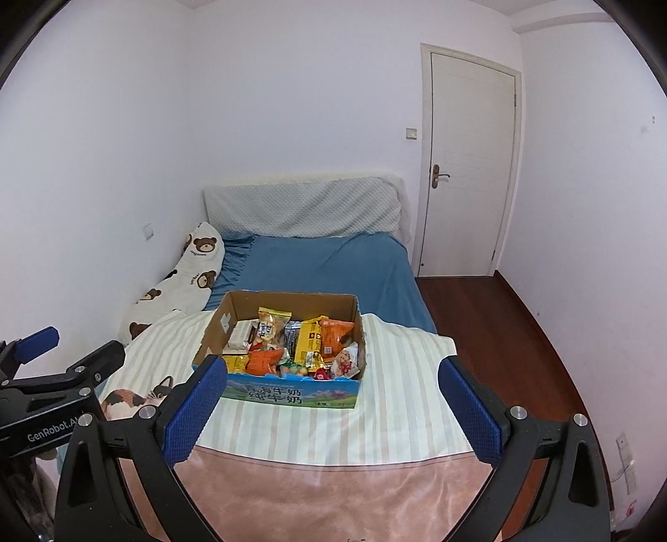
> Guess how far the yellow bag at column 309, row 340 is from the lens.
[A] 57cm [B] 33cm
[A]
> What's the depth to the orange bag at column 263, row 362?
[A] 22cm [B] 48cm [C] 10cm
[B]
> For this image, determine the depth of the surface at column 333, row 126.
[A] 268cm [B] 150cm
[B]
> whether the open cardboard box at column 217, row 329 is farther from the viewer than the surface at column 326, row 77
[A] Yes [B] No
[B]
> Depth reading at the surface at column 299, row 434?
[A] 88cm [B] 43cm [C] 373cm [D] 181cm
[B]
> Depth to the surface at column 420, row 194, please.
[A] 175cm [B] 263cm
[A]
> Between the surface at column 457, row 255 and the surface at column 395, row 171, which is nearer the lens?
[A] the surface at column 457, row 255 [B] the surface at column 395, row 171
[B]
